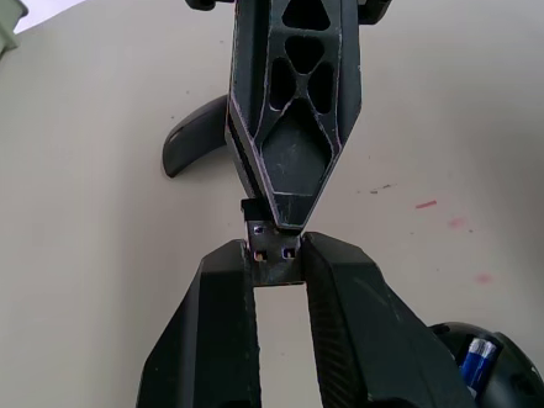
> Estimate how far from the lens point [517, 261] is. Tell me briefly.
Judging by eye, point [517, 261] is 24.6 centimetres from the camera.
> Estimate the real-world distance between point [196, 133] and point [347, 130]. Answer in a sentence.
The actual distance between point [196, 133] and point [347, 130] is close to 26.3 centimetres.
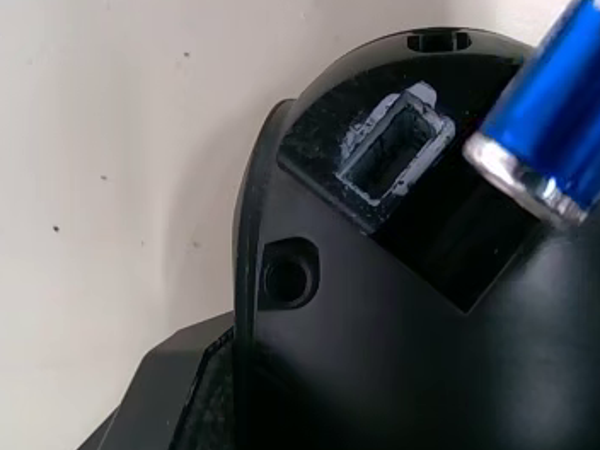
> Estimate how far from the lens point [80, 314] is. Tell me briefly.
Judging by eye, point [80, 314] is 11.0 centimetres from the camera.
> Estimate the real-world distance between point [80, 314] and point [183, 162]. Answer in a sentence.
The actual distance between point [80, 314] and point [183, 162] is close to 2.9 centimetres.
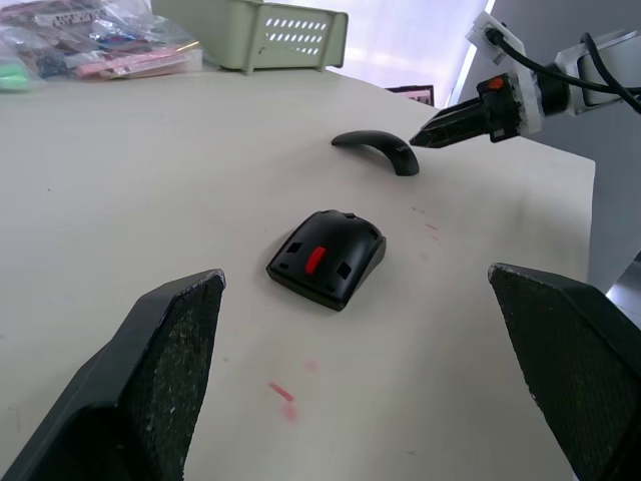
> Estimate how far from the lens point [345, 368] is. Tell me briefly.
Judging by eye, point [345, 368] is 20.6 centimetres from the camera.
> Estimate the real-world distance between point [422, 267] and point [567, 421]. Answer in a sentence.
The actual distance between point [422, 267] and point [567, 421] is close to 22.9 centimetres.
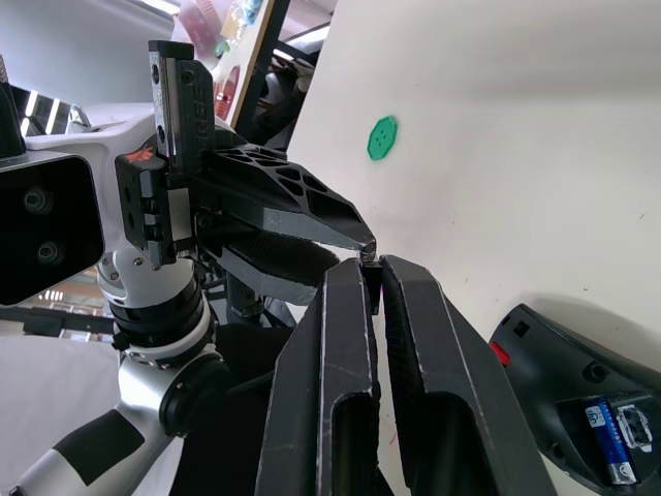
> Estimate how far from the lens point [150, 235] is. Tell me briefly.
Judging by eye, point [150, 235] is 14.3 centimetres from the camera.
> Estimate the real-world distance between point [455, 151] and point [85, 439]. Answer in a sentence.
The actual distance between point [455, 151] and point [85, 439] is close to 35.4 centimetres.
